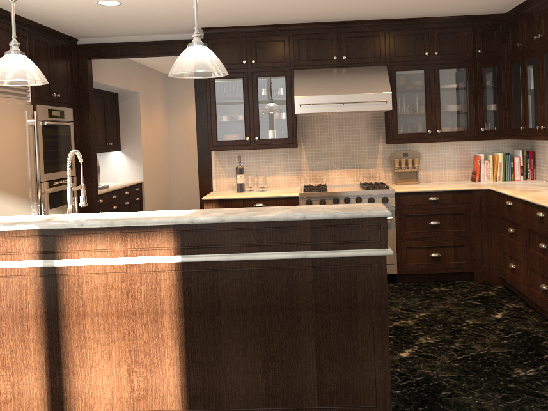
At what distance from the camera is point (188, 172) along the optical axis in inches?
381

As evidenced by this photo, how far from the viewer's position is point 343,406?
2842 millimetres

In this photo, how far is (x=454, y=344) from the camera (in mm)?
3919

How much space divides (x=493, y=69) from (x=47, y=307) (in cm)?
458

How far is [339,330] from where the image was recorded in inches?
110

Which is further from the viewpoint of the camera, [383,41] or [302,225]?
[383,41]

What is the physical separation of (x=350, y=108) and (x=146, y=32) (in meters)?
2.26

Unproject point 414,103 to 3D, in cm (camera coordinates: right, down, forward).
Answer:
(141, -102, 556)

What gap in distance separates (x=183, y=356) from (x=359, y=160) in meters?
3.58

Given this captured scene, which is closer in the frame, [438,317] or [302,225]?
[302,225]

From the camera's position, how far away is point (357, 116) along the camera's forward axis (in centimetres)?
590

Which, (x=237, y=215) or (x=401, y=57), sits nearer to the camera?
(x=237, y=215)

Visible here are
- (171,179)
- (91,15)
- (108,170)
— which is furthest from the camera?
(171,179)

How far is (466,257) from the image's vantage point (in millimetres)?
5409

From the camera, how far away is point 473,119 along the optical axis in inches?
218

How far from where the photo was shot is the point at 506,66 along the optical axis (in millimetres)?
5444

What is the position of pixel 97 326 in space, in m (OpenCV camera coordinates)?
(-0.86, 0.59, 2.88)

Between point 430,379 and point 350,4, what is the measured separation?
3096mm

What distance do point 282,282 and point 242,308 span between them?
0.76 feet

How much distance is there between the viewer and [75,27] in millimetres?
5381

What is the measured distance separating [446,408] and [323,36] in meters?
3.71

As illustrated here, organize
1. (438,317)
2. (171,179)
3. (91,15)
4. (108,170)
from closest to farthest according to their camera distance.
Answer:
(438,317) → (91,15) → (108,170) → (171,179)

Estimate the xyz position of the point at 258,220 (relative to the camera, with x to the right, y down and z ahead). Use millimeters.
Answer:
(-73, 71, 2734)
